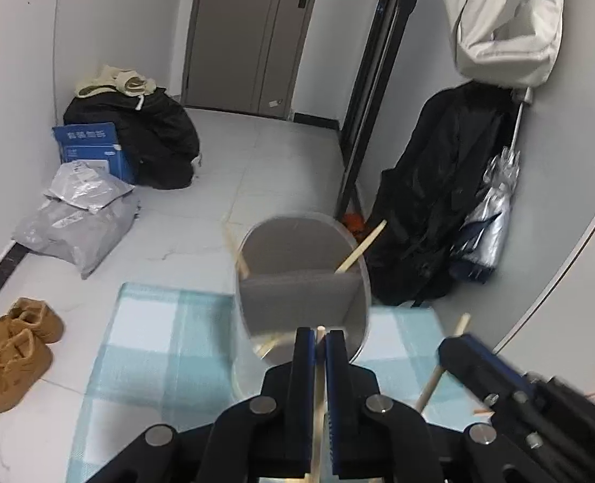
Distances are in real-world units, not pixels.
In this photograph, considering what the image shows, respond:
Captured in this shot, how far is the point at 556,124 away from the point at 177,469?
57.0 cm

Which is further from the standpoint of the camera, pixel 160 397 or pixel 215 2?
pixel 215 2

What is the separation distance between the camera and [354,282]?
11.11 inches

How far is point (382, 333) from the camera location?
42.3 centimetres

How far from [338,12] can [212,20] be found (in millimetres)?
903

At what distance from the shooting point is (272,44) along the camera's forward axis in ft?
6.884

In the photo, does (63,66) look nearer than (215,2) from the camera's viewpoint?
Yes

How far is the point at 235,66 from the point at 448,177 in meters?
2.227

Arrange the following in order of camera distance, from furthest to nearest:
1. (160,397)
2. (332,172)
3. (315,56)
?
1. (315,56)
2. (332,172)
3. (160,397)

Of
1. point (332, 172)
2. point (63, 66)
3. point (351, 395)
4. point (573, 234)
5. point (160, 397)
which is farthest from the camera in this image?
point (332, 172)

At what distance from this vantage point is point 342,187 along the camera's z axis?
1.165m

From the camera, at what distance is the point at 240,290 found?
10.01 inches

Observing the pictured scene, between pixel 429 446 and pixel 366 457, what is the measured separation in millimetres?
14

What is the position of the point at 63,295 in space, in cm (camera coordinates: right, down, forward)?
(-72.6, 15.4, 83.0)

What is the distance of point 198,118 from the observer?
2176 mm

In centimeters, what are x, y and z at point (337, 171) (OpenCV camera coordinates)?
(22.6, -40.0, 185.4)

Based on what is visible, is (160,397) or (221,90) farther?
(221,90)

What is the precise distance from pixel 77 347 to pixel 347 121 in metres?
2.152

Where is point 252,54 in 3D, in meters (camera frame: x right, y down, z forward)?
(-0.342, -1.375, 2.144)

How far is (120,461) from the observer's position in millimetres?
54

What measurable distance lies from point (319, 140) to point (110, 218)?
61.34 inches

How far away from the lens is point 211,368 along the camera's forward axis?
339 mm

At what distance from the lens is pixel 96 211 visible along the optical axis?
0.973 meters
